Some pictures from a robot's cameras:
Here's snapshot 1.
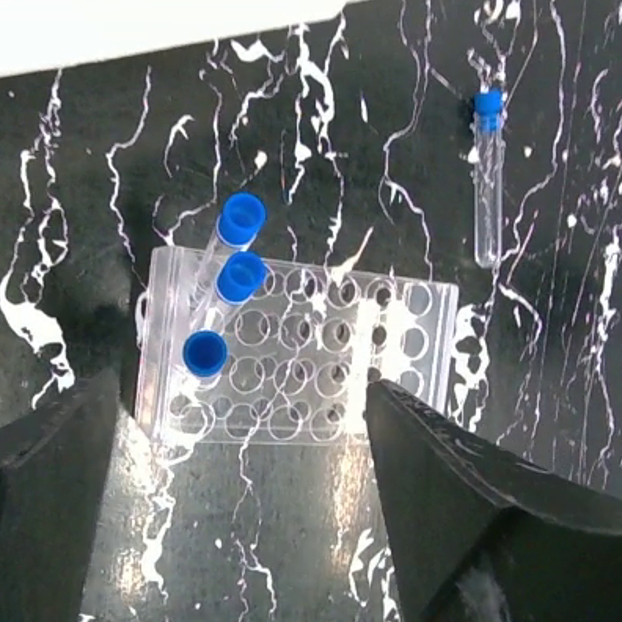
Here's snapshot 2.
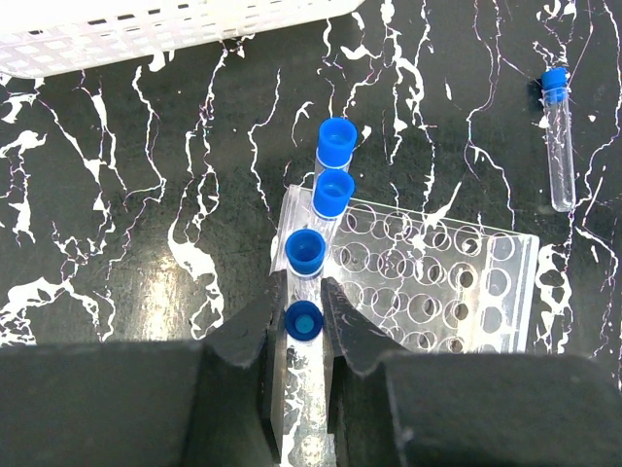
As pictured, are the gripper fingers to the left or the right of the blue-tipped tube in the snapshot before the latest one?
left

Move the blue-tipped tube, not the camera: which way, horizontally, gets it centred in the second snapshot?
left

